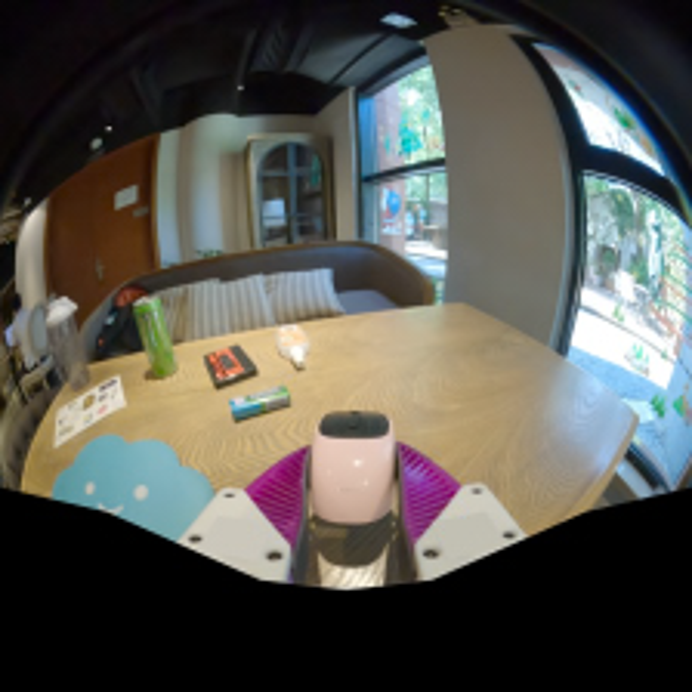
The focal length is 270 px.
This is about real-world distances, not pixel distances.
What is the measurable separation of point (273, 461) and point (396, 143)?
2258 millimetres

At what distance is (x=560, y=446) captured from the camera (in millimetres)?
244

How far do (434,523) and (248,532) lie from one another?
6.4 cm

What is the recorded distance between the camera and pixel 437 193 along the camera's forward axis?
148.0 centimetres

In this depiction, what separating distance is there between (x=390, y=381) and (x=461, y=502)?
32.6 centimetres

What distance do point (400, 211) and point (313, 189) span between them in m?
1.05

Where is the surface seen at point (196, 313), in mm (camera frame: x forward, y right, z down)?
(1111, -697, -147)

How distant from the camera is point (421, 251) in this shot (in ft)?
5.83

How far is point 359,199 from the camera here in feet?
7.08

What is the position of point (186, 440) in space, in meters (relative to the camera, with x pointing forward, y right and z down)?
(0.293, -0.209, 0.124)

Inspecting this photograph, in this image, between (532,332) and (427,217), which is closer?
(532,332)

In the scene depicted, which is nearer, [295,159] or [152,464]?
[152,464]

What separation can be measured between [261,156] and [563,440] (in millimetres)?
2818

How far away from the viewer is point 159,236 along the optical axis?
2138 mm

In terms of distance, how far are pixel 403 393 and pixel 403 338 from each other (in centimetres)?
19.3

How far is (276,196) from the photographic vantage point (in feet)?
7.33

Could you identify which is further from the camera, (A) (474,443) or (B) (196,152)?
(B) (196,152)

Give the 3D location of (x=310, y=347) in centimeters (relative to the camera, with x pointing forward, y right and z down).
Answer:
(52.4, -7.0, 0.4)

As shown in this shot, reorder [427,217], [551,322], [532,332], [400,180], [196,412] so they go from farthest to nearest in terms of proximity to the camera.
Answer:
[400,180] > [427,217] > [532,332] > [551,322] > [196,412]

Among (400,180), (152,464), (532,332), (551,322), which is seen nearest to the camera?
(152,464)

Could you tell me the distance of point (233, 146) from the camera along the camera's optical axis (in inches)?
81.75

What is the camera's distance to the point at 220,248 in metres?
2.45

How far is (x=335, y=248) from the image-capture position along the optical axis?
4.894 ft
